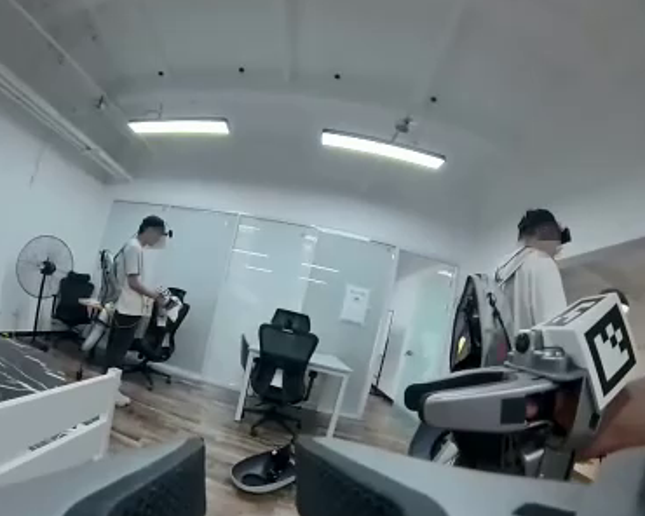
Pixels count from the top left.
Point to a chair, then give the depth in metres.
(x=46, y=429), 0.22 m
